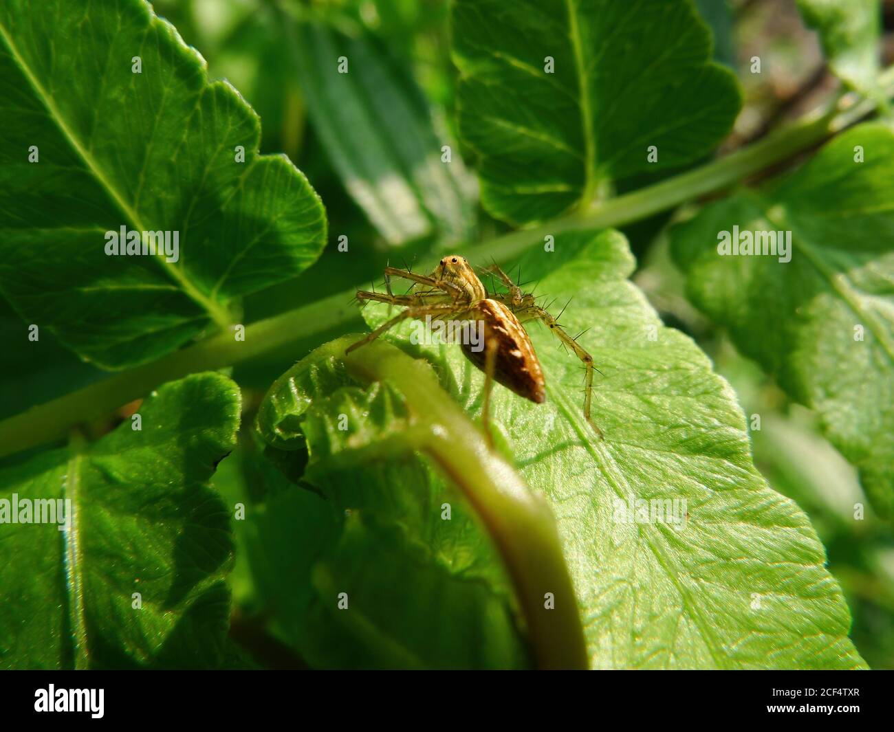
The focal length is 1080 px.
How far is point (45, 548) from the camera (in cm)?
6.4
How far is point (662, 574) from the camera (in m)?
0.061
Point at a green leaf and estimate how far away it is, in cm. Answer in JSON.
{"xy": [657, 456], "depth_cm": 6.5}
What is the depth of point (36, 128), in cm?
6.4
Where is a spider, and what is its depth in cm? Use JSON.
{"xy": [492, 321], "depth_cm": 6.6}
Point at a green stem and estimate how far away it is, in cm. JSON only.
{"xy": [487, 499], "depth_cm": 5.6}
